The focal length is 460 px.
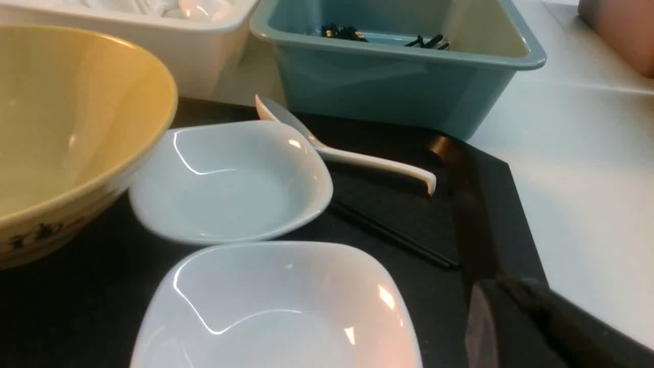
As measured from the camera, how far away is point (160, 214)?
0.921 feet

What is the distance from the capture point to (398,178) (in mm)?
356

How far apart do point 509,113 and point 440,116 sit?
0.10 m

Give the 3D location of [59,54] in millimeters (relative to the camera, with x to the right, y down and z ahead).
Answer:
(-180, -90, 302)

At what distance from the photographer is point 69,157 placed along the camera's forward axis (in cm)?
31.2

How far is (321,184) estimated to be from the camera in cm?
31.3

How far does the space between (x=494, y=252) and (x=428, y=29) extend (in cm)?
38.7

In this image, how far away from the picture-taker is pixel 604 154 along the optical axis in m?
0.41

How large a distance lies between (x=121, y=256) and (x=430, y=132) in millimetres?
258

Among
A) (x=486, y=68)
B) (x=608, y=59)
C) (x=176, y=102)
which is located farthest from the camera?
(x=608, y=59)

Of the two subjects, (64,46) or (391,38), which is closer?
(64,46)

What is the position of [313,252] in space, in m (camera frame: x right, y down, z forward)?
(-0.012, 0.032, 0.250)

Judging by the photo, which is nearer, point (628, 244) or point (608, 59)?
point (628, 244)

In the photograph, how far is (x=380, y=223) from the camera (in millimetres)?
315

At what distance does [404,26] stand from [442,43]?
0.06m

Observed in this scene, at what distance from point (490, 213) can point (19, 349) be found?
276mm

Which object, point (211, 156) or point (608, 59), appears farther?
point (608, 59)

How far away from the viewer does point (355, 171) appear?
360mm

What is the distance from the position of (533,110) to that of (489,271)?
0.25 meters

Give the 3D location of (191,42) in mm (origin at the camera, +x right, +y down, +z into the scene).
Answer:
(-113, -117, 362)

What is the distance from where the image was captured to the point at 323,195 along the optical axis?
0.30 meters

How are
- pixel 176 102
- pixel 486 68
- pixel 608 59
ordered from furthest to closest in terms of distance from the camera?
1. pixel 608 59
2. pixel 486 68
3. pixel 176 102

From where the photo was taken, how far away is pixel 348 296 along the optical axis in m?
0.25
